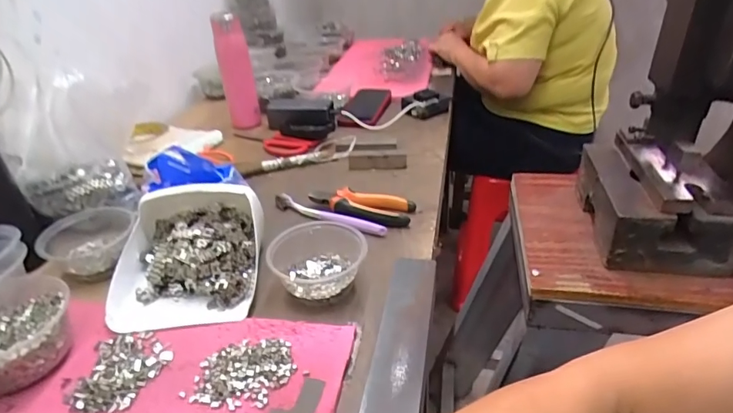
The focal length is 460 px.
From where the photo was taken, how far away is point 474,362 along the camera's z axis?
3.466 ft

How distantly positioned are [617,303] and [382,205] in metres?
0.31

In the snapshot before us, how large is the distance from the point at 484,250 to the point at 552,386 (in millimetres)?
1075

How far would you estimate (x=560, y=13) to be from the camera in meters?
1.01

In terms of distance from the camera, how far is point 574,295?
0.56 metres

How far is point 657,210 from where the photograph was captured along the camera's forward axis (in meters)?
0.55

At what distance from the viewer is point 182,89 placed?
3.473ft

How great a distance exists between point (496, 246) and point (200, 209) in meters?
0.52

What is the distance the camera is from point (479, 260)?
4.524 ft

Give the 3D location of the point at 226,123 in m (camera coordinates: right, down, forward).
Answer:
(-0.303, -0.179, 1.007)

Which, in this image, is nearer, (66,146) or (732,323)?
(732,323)

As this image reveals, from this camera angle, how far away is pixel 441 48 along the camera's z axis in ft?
4.24

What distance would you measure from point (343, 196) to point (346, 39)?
99.8cm

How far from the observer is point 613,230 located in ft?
1.84

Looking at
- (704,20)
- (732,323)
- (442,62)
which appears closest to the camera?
(732,323)

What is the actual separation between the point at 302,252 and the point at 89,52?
626 mm

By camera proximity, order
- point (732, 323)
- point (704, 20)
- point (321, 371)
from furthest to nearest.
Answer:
point (704, 20)
point (321, 371)
point (732, 323)

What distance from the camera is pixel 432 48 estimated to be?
4.239 feet

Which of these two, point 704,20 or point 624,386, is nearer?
point 624,386

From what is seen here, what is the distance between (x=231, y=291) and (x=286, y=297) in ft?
0.19

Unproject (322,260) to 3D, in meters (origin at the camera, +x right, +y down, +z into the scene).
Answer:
(-0.052, 0.063, 0.545)

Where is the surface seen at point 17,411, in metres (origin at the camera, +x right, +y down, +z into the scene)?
(-0.299, 0.176, 0.397)
